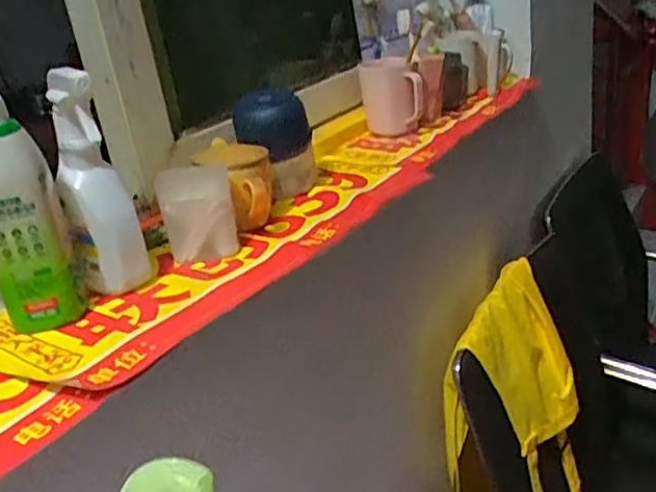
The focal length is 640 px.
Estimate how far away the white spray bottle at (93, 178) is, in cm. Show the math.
Endpoints: (56, 67), (126, 292)
Physical span ≈ 19.8 cm
Span in the image = sqrt((126 - 56)^2 + (292 - 67)^2) = 236 px
Distance from the camera = focal length * physical span / span in the image = 640 * 19.8 / 236 = 53.7 cm
